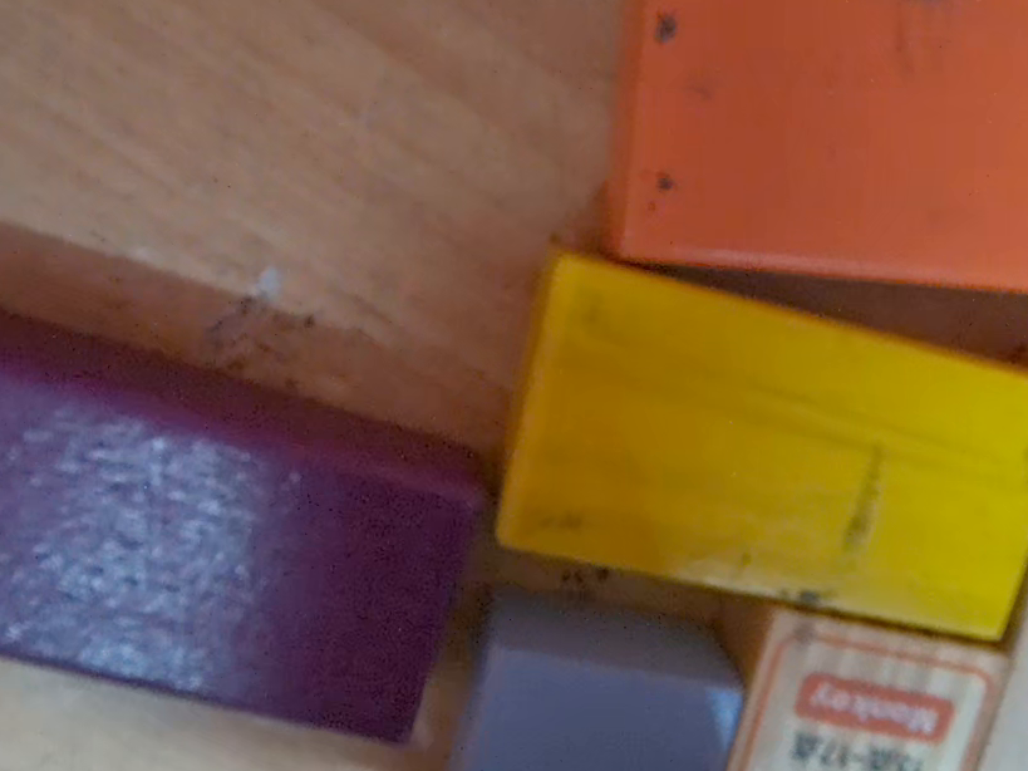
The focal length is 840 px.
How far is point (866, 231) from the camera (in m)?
0.085
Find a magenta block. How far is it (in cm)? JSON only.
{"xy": [88, 506], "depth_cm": 8.1}
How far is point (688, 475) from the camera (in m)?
0.088
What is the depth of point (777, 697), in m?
0.093
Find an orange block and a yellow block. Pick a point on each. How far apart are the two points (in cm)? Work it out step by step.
Orange block: at (909, 119), depth ≈ 8.3 cm
Yellow block: at (758, 448), depth ≈ 8.8 cm
Offset in the image plane ≈ 3.4 cm
Depth offset = 8.8 − 8.3 = 0.5 cm
Distance = √(offset in the image plane² + depth offset²) = √(3.4² + 0.5²) = 3.4 cm
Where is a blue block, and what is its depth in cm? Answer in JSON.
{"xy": [599, 726], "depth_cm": 9.0}
